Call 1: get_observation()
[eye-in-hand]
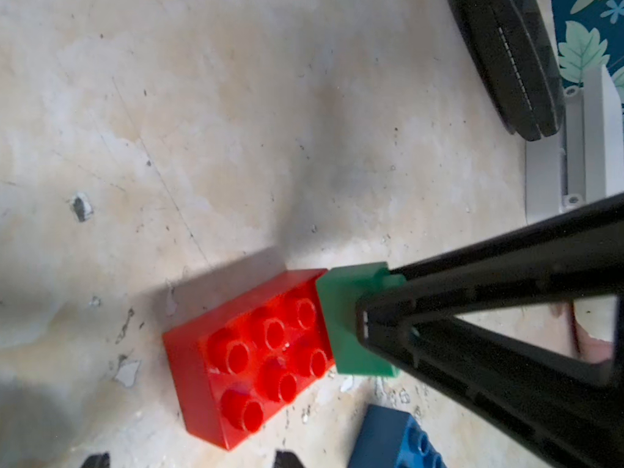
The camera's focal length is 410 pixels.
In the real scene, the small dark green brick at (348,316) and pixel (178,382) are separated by 6 cm, point to point.
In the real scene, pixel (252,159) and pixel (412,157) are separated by 14 cm, point to point.
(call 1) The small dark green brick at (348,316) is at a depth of 14 cm.
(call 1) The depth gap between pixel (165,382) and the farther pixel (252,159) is 4 cm.
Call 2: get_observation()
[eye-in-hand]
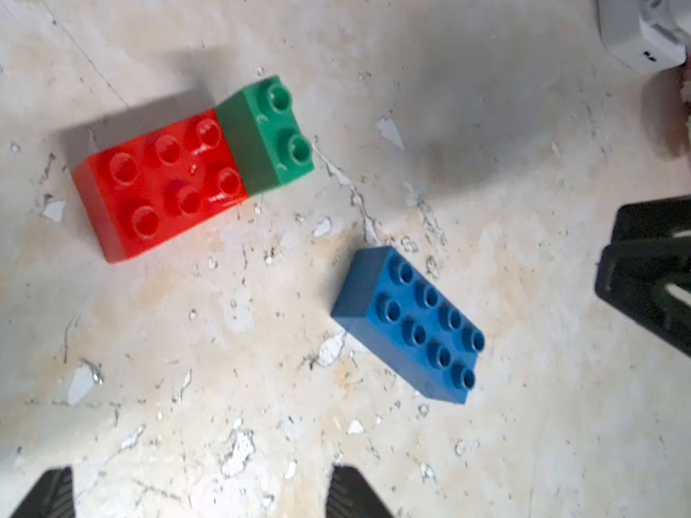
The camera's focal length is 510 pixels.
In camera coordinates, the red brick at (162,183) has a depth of 15 cm.
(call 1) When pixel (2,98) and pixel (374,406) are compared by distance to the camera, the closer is pixel (2,98).
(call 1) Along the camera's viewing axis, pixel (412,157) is 27 cm out.
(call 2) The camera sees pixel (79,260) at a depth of 15 cm.
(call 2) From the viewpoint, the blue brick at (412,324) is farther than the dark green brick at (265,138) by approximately 6 cm.
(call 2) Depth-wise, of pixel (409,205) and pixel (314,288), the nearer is pixel (314,288).
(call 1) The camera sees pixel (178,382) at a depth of 12 cm.
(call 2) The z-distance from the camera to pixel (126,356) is 16 cm.
